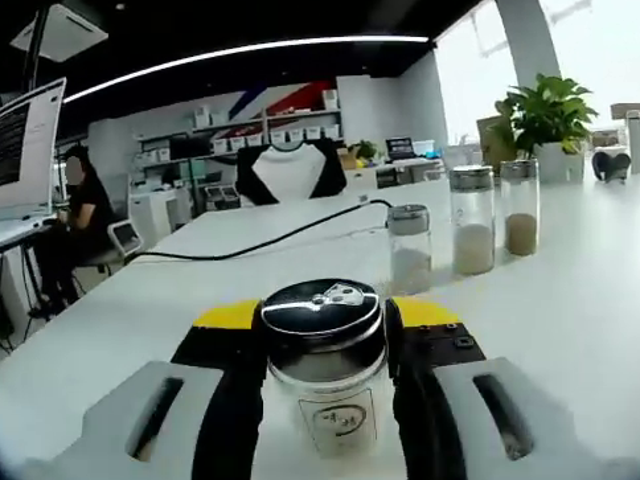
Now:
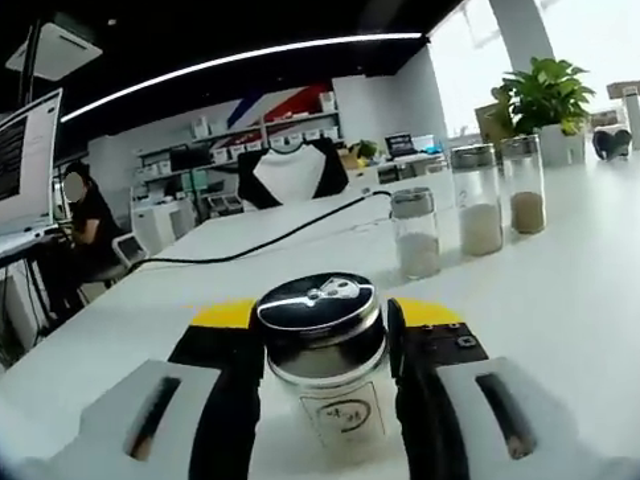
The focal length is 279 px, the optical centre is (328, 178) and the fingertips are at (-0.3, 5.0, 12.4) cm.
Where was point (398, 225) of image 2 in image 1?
[394, 240]
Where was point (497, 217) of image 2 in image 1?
[491, 238]
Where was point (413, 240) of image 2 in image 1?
[407, 255]
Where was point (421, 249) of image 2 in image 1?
[414, 265]
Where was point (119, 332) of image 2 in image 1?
[116, 325]
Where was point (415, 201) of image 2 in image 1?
[411, 219]
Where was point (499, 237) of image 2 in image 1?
[490, 258]
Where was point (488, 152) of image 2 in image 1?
[487, 175]
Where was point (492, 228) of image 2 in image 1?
[485, 248]
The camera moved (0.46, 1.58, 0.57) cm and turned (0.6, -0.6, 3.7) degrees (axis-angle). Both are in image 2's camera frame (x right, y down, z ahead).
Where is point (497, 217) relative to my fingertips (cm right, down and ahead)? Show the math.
Match in image 1: (491, 238)
Lens distortion: too large to triangulate
Depth ~ 27.0 cm
Right of the camera ~ 19.1 cm
Down from the camera ~ 4.4 cm
Offset = (right, down, depth) - fingertips = (19.1, 4.4, 27.0) - (-0.3, 5.0, 12.4) = (19.4, -0.6, 14.6) cm
Between the fingers? no
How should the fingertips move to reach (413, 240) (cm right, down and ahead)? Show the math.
Match in image 1: (407, 255)
Lens distortion: too large to triangulate
Depth ~ 26.1 cm
Right of the camera ~ 8.3 cm
Down from the camera ~ 6.0 cm
Offset = (right, down, depth) - fingertips = (8.3, 6.0, 26.1) - (-0.3, 5.0, 12.4) = (8.6, 1.0, 13.7) cm
Between the fingers? no
